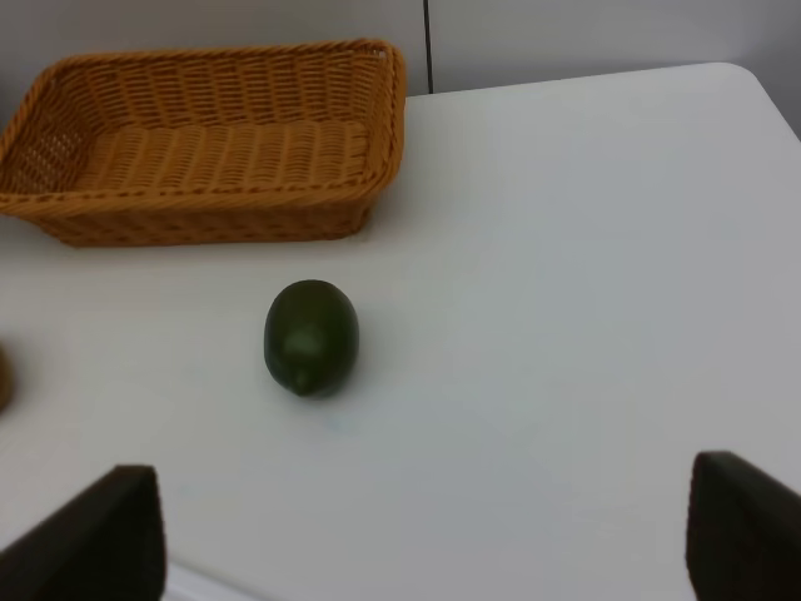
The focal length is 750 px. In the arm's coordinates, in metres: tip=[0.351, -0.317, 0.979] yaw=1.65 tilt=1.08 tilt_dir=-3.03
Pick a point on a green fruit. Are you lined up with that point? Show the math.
Green fruit: pixel (311, 336)
Going straight down, the gripper lands: below the image
Offset right in the image ≈ -0.066 m
Offset up in the image ≈ 0.200 m
Image right, in the arm's axes = (cos(yaw), sin(yaw)) = (cos(1.65), sin(1.65)) = (-0.079, 0.997)
Image up, in the arm's axes = (-sin(yaw), cos(yaw)) = (-0.997, -0.079)
Move = offset right × image right + offset up × image up = -0.066 × (-0.079, 0.997) + 0.200 × (-0.997, -0.079) = (-0.194, -0.082) m
New position = tip + move = (0.351, -0.317) + (-0.194, -0.082) = (0.157, -0.399) m
Distance to move = √((-0.194)² + (-0.082)²) = 0.211 m
Lined up (within 0.02 m)? 0.211 ≥ 0.02, so no
